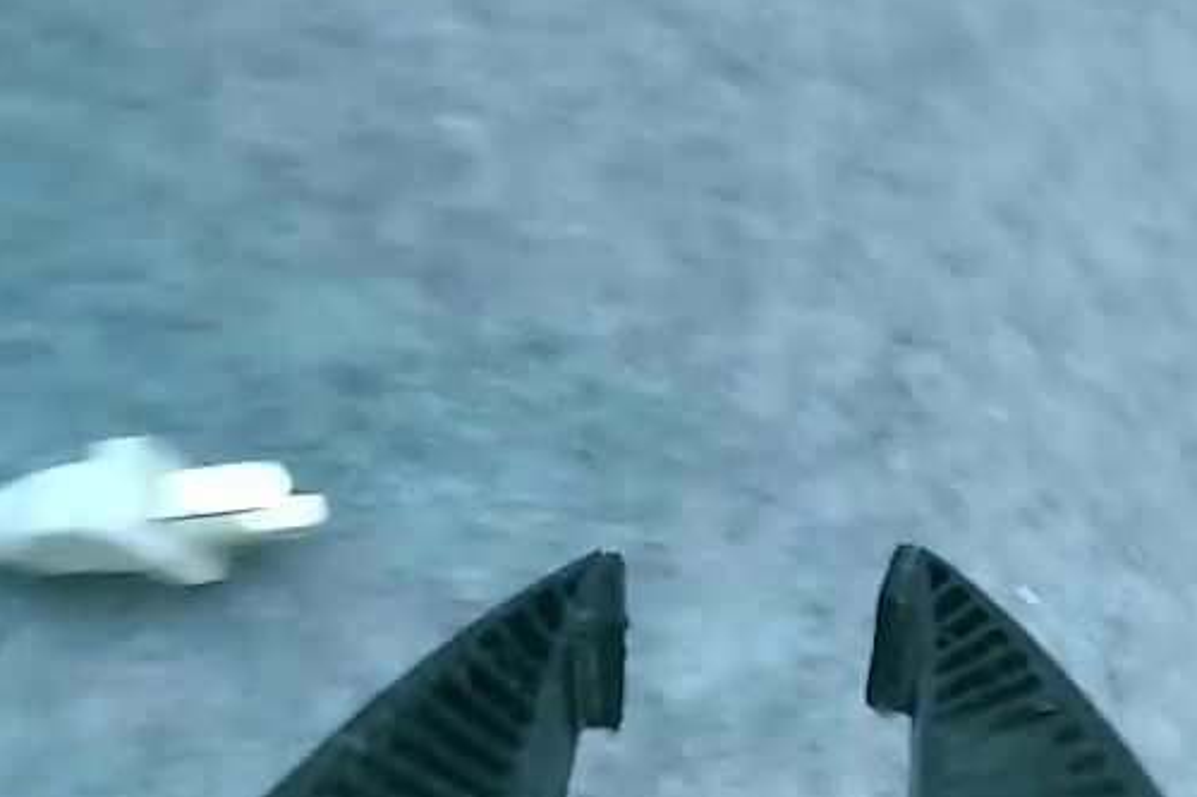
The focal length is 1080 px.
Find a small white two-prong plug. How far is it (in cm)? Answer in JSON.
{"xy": [120, 510], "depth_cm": 13.7}
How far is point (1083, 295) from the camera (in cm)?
16.4
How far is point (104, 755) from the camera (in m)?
0.15
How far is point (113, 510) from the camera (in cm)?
13.7
